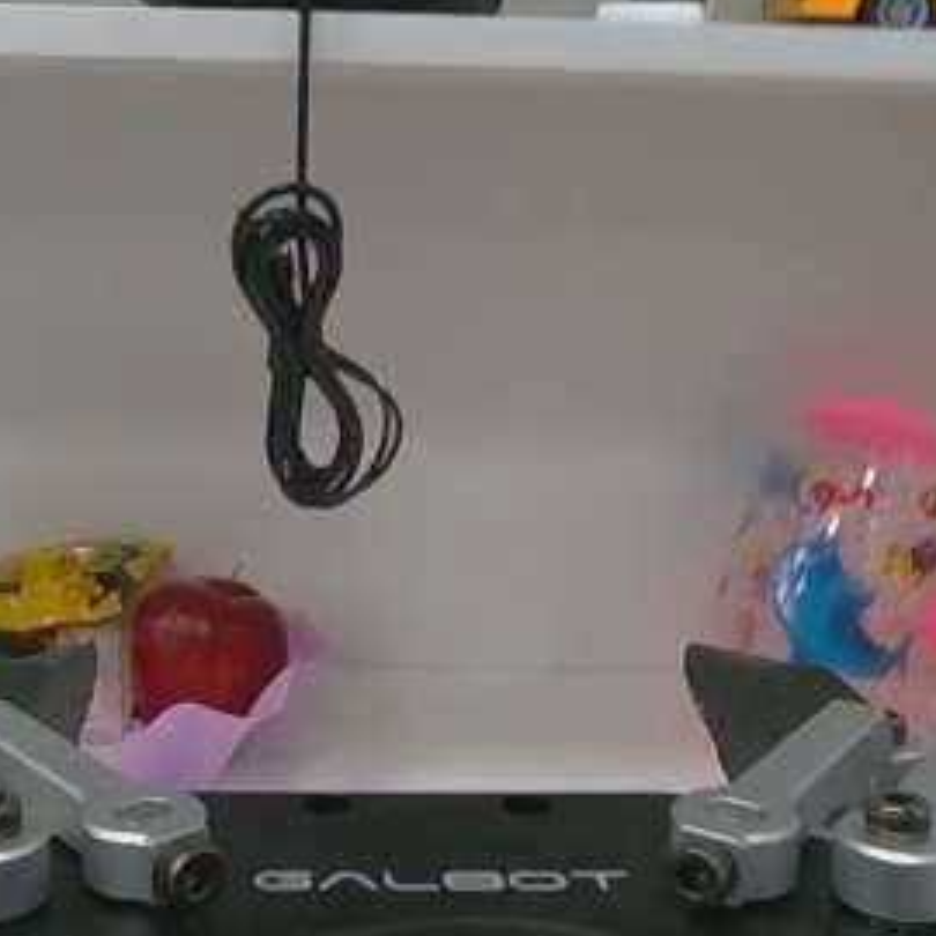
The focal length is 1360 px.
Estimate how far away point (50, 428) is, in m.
0.75
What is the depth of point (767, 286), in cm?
74.7
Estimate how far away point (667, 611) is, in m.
0.78
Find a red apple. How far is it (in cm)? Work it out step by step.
Location: (209, 639)
Edges: (128, 652), (284, 641)
Span in pixels = √((284 - 128)² + (652 - 641)²) = 156 px
Physical span ≈ 7.4 cm
Distance = focal length × physical span / span in pixels = 1360 × 7.4 / 156 = 64.5 cm
